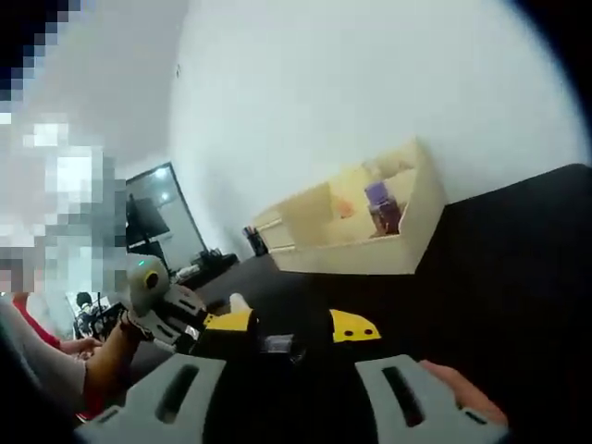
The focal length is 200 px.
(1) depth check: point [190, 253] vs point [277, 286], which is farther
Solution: Point [190, 253] is further away.
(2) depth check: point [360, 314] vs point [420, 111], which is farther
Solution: Point [420, 111] is further away.
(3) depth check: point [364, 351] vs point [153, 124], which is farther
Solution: Point [153, 124] is further away.
